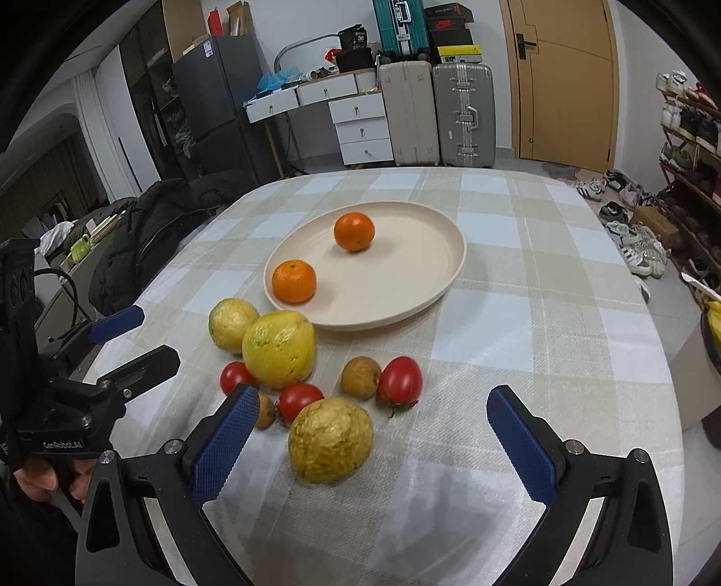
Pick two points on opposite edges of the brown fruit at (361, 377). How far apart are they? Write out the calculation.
Real size: about 2.5 cm
Edges: (342, 372), (378, 382)
Size in pixels = sqrt((378 - 342)^2 + (382 - 372)^2) = 37 px
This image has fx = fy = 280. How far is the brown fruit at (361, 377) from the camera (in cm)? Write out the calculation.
Distance = focal length * real size / size in pixels = 280 * 2.5 / 37 = 18.9 cm
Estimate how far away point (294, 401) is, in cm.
16.4
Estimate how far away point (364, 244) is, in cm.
29.9
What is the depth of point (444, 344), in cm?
20.8
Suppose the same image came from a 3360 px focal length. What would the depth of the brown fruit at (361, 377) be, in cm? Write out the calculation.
Distance = focal length * real size / size in pixels = 3360 * 2.5 / 37 = 227.0 cm
